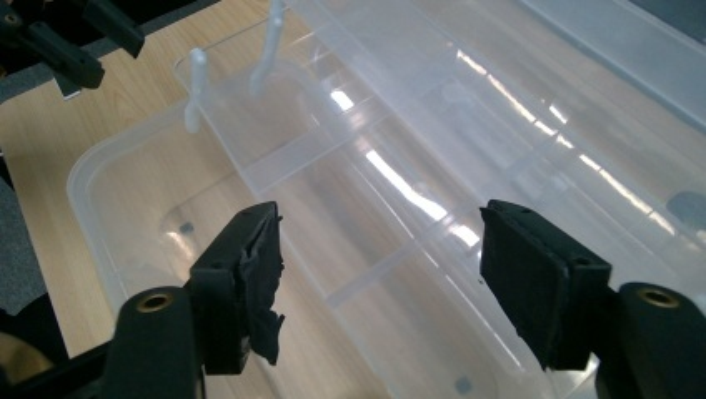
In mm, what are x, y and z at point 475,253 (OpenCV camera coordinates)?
(109, 48, 319)

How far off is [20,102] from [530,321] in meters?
0.572

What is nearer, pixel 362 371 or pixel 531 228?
pixel 531 228

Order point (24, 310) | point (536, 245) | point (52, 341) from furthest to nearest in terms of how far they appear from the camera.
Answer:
point (24, 310) → point (52, 341) → point (536, 245)

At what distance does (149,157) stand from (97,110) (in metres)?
0.100

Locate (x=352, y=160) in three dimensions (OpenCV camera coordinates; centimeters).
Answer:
(0.0, -4.0, 36.8)

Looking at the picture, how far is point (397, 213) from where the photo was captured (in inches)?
13.37

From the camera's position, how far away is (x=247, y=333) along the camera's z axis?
0.237 feet

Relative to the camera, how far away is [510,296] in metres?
0.087

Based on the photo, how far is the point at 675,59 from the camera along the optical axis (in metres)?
0.162

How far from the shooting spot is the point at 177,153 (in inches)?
15.08

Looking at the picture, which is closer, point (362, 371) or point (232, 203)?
point (362, 371)

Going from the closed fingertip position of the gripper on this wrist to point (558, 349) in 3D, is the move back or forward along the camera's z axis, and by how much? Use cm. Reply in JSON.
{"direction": "back", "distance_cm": 4.1}

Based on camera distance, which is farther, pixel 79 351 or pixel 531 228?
pixel 79 351

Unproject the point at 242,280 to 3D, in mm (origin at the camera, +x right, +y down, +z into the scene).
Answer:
(-21, 16, 70)

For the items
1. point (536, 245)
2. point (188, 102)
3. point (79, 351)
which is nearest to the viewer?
point (536, 245)

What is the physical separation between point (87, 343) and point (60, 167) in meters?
0.196

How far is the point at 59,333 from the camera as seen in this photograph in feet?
1.227

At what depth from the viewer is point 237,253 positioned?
72 mm

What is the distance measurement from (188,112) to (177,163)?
0.421 feet

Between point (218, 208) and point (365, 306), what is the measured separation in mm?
169

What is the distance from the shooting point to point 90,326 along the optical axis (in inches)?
12.17

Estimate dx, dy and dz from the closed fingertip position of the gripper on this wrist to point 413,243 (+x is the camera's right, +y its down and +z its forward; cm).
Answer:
(4.7, 3.3, 21.4)

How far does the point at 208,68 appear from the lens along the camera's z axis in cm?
25.5

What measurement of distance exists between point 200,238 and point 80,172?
11.3 centimetres

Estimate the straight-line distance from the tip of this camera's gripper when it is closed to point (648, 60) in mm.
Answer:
161

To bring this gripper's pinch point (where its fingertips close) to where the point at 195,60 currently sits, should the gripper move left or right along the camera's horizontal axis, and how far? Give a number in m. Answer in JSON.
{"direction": "left", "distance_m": 0.110}
